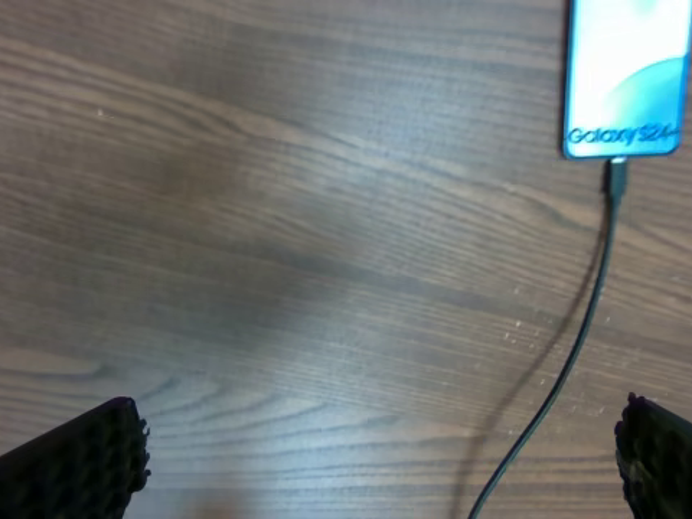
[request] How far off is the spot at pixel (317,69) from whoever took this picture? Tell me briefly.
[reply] That's 25.5 cm.
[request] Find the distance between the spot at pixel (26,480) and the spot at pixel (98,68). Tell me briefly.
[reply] The distance is about 23.6 cm.
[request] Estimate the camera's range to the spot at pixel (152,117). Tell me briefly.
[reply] The depth is 25.2 cm.
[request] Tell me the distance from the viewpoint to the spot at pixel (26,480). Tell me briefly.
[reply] 6.5 cm, roughly.
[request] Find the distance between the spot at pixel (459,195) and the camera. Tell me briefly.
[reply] It's 27.8 cm away.
